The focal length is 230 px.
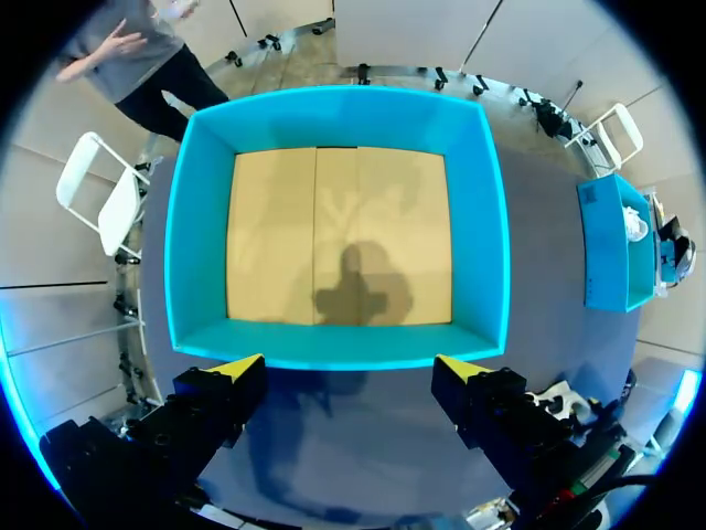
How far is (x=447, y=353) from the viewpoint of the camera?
211mm

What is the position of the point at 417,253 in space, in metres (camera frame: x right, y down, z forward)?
(0.100, -0.026, 0.340)

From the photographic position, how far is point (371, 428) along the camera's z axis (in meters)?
0.344

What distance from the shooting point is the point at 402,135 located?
0.967ft

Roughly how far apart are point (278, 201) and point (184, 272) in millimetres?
176

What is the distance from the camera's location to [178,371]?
341 millimetres

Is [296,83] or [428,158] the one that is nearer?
[428,158]

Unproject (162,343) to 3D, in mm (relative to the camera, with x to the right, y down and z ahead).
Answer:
(-379, 148, 340)

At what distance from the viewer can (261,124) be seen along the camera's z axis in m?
0.259

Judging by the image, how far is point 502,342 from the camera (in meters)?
0.205

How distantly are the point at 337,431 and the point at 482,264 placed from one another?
357 mm

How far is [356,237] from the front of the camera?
1.114 feet

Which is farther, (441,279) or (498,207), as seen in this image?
(441,279)

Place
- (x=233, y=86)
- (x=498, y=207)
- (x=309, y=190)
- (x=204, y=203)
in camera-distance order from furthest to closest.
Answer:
1. (x=233, y=86)
2. (x=309, y=190)
3. (x=204, y=203)
4. (x=498, y=207)

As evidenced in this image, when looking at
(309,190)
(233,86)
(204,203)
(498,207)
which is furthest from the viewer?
(233,86)

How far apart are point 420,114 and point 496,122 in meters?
1.501

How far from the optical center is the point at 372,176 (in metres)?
0.339

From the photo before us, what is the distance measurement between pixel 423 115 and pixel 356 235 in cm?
19.6

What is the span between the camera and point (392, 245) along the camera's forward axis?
1.116 ft

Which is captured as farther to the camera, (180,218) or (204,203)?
(204,203)

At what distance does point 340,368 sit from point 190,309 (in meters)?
0.198

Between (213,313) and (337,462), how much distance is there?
0.361m

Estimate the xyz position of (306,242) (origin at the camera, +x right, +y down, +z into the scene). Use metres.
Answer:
(-0.066, -0.041, 0.338)
